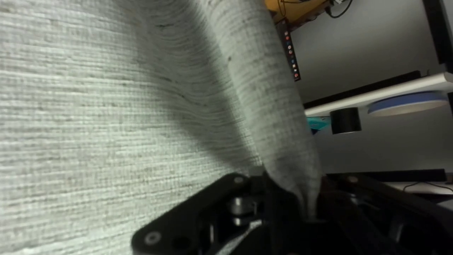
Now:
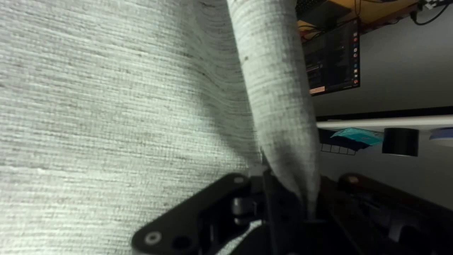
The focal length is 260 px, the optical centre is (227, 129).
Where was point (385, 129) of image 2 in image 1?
[330, 112]
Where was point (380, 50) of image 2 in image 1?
[308, 44]
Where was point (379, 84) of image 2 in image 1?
[314, 74]
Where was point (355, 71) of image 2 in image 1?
[293, 65]
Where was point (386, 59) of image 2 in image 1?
[315, 51]
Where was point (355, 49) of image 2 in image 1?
[289, 47]
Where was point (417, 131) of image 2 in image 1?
[356, 108]
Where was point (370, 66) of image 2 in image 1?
[303, 60]
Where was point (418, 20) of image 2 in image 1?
[333, 14]
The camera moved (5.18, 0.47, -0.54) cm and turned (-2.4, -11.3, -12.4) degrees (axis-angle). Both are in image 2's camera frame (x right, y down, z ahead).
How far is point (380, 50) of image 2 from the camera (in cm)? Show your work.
Same point in image 1: (308, 44)
Lens distortion: small
Without the rotation = (308, 44) rotated by (2.4, 11.3, 12.4) degrees = (390, 51)
Parallax in x = 390 - 380 = 10 px
Pixels from centre = 390 - 227 = 163 px
Depth = (focal length × move right - pixels from centre × move ahead) / parallax = (260 × 5.18 - 163 × (-0.54)) / 10 = (1346.8 - (-88.02)) / 10 = 1434.82 / 10 = 143.5 cm
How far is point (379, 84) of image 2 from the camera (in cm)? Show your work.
Same point in image 1: (314, 74)
Lens distortion: small
Without the rotation = (314, 74) rotated by (2.4, 11.3, 12.4) degrees = (389, 85)
Parallax in x = 389 - 379 = 10 px
Pixels from centre = 389 - 227 = 162 px
Depth = (focal length × move right - pixels from centre × move ahead) / parallax = (260 × 5.18 - 162 × (-0.54)) / 10 = (1346.8 - (-87.48)) / 10 = 1434.28 / 10 = 143.4 cm
